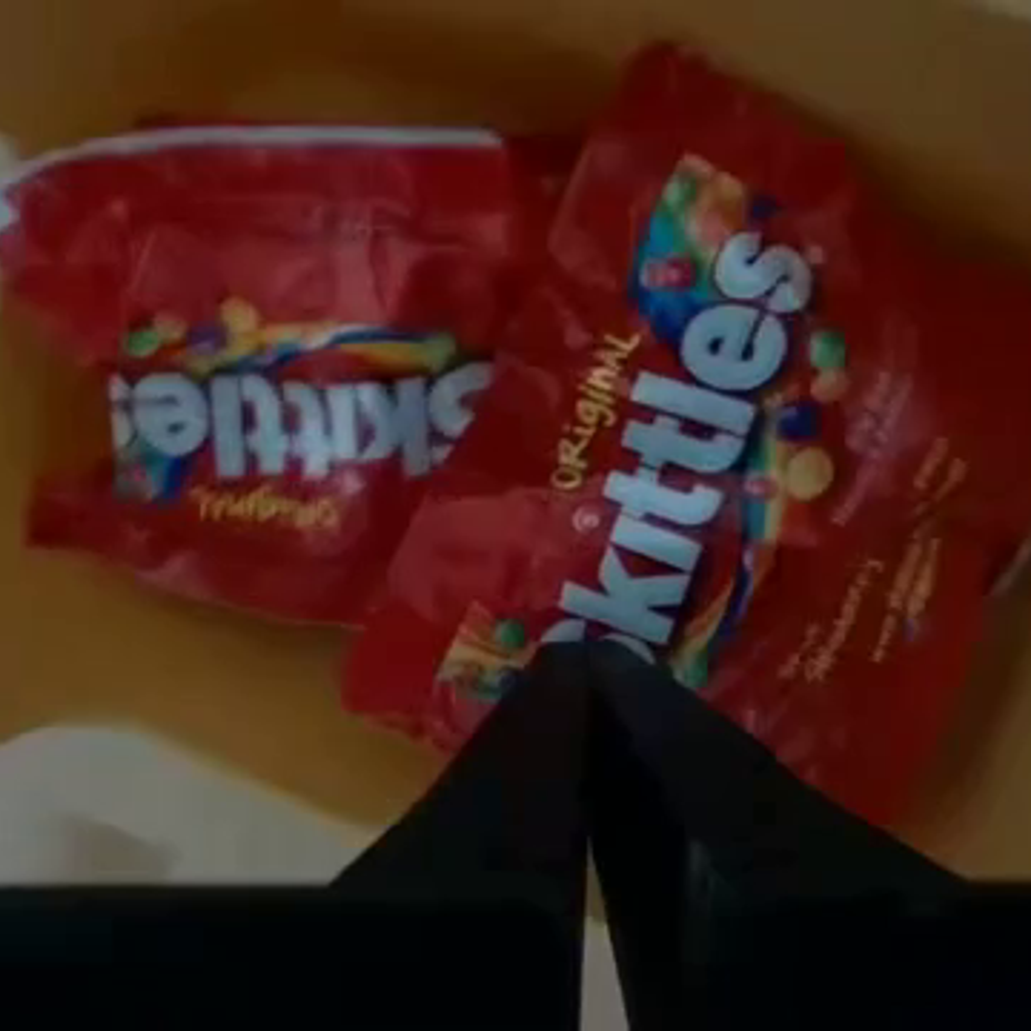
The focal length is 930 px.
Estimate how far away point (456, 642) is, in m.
0.114
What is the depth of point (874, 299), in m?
0.107
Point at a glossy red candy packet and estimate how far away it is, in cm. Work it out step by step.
Location: (800, 410)
Endpoints: (499, 369), (977, 624)
Size in the image = sqrt((977 - 499)^2 + (624 - 369)^2) = 542 px
Actual size ≈ 6.6 cm
Distance from the camera = focal length * actual size / size in the image = 930 * 6.6 / 542 = 11.3 cm
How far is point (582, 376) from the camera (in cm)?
10.9
